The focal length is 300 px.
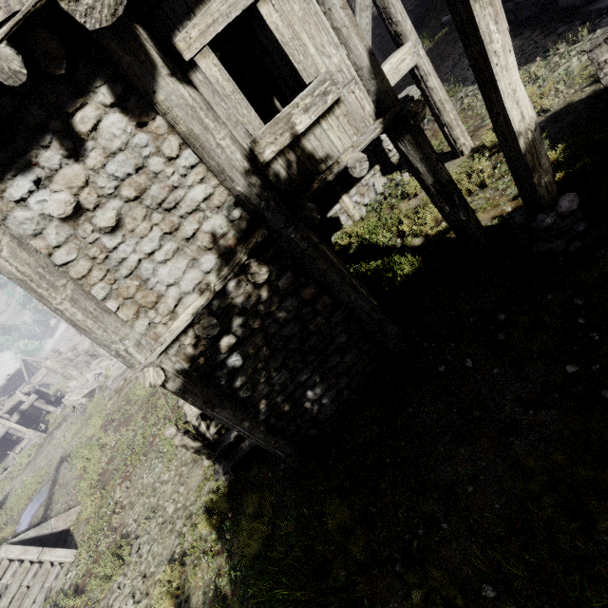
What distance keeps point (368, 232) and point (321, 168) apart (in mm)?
4427

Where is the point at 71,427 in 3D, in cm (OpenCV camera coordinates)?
(-1577, 835, 2064)

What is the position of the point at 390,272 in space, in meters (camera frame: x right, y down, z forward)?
(1.83, -0.67, 6.41)

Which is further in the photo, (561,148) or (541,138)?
(561,148)

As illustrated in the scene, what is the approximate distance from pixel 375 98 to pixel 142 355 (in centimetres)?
467

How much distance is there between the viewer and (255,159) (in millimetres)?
3949

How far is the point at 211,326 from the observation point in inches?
157

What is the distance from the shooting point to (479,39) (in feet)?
10.0

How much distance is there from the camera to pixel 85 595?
7941mm

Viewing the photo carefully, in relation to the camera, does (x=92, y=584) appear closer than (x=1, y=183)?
No

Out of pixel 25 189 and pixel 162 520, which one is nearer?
pixel 25 189

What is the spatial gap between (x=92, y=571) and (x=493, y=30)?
1309cm

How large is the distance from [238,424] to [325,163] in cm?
412

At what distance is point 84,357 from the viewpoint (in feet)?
85.4

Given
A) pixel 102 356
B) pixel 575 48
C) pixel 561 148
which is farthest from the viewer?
pixel 102 356

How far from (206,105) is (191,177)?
80 centimetres

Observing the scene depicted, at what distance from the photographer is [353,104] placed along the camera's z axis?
13.4 ft

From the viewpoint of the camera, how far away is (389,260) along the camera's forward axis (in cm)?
657

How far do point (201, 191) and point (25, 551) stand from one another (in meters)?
13.1

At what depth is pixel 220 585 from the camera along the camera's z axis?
5.57 meters

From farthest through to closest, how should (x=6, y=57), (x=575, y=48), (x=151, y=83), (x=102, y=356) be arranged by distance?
(x=102, y=356) > (x=575, y=48) > (x=151, y=83) > (x=6, y=57)

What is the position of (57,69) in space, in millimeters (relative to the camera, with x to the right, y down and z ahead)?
(-2373, -2254, 2926)

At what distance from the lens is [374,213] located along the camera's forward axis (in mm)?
9031
